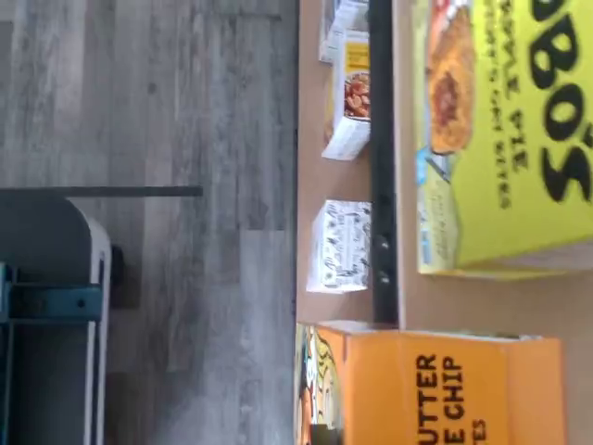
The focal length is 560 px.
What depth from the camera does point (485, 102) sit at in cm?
22.7

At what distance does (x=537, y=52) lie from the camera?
7.52 inches

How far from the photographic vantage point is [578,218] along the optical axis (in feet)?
0.560

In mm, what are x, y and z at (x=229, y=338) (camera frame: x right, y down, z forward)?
(-133, 187, 988)

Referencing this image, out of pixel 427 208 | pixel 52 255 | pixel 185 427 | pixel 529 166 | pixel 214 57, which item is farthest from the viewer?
pixel 214 57

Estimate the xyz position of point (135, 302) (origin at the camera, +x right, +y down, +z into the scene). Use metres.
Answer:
(-0.296, 0.123, 0.984)

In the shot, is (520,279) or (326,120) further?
(326,120)

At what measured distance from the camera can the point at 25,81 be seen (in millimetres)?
1037

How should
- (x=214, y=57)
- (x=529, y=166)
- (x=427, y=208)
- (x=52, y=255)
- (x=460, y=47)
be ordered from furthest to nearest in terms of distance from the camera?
(x=214, y=57), (x=52, y=255), (x=427, y=208), (x=460, y=47), (x=529, y=166)

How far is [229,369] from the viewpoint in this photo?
3.209 feet

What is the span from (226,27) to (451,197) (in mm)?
945

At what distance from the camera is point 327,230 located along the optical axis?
775 mm

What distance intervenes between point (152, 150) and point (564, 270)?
2.953ft

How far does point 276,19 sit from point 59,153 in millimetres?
484

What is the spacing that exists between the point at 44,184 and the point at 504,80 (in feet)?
3.159

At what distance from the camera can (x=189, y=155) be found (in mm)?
1040

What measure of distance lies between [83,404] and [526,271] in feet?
1.809

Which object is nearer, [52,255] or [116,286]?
[52,255]

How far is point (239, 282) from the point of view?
3.304ft

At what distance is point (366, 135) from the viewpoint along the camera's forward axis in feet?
2.805

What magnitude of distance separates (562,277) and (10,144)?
991 millimetres

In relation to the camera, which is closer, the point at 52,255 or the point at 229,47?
the point at 52,255

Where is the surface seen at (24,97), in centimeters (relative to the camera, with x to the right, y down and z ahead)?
(-51.3, -24.7, 103.2)
